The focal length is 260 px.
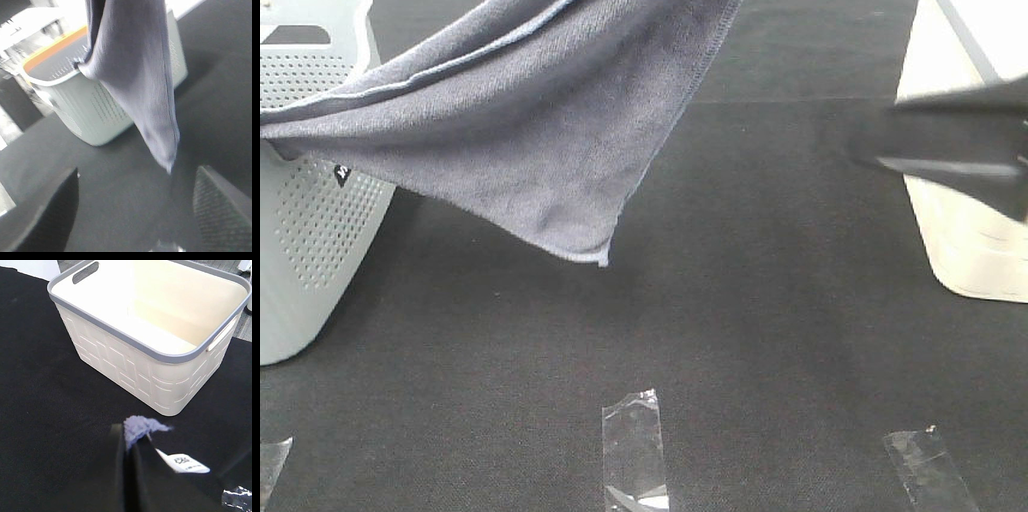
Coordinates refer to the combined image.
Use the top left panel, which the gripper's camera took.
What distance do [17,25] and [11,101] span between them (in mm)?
752

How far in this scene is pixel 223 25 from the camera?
2.704 feet

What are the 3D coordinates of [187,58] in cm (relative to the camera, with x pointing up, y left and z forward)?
(20.0, -18.0, 76.1)

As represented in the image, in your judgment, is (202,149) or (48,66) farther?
(48,66)

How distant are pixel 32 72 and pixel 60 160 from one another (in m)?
0.233

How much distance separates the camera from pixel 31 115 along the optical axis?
2.040 m

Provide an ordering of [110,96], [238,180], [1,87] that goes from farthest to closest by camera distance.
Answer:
[1,87]
[110,96]
[238,180]

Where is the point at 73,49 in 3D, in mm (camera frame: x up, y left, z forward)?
(209, 143, 713)

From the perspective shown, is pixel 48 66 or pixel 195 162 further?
pixel 48 66

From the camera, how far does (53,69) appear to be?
70.8cm

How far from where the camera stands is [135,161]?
535 mm

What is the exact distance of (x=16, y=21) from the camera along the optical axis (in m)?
2.334

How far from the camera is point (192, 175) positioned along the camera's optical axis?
17.99 inches

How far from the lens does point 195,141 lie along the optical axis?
512 millimetres

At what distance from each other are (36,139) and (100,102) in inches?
11.85

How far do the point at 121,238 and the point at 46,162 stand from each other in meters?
0.303

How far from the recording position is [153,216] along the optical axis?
429 millimetres
